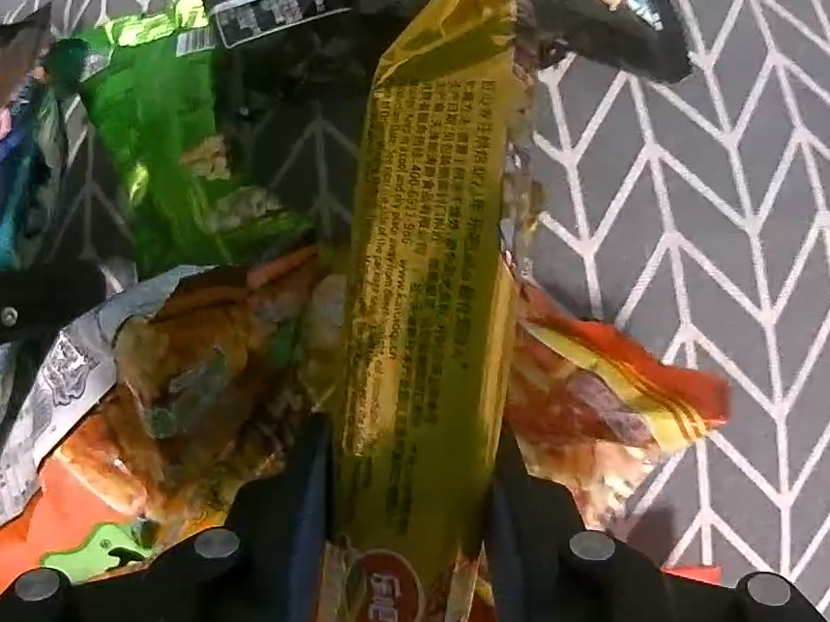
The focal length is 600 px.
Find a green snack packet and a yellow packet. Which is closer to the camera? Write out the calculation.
Green snack packet: pixel (146, 75), depth ≈ 16.6 cm
Yellow packet: pixel (441, 192), depth ≈ 10.0 cm
Compare the depths: 10.0 < 16.6
Answer: yellow packet
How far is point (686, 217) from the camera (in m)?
0.170
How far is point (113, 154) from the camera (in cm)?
16.9
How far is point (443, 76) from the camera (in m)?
0.101
